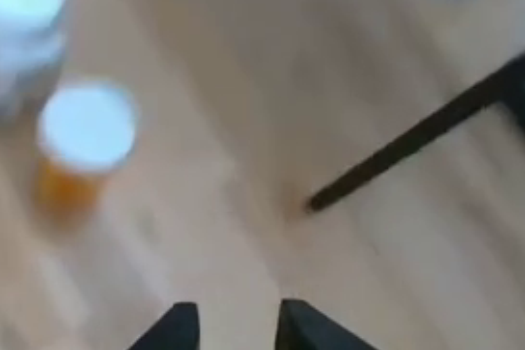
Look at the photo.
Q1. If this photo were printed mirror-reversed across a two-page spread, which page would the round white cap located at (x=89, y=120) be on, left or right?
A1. right

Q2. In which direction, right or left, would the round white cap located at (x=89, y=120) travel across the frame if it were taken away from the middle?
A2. left

